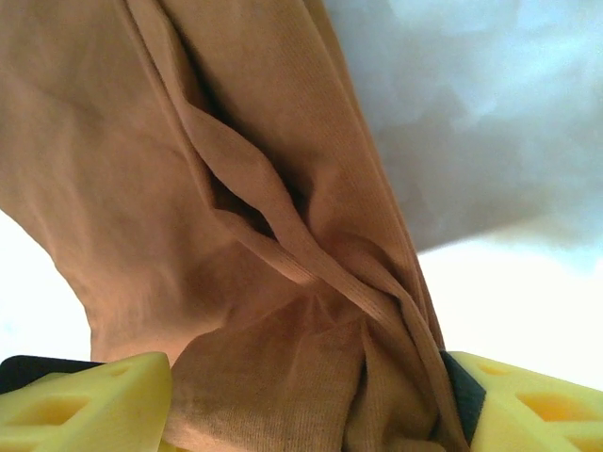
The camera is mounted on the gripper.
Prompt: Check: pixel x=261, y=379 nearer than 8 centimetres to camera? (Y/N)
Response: N

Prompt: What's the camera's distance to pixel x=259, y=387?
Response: 9.6 centimetres

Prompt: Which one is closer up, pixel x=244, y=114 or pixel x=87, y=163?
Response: pixel x=244, y=114

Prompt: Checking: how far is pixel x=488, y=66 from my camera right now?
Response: 10.7 centimetres

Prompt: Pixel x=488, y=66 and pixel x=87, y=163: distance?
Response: 18.4 centimetres

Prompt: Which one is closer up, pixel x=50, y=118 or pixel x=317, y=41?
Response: pixel x=317, y=41

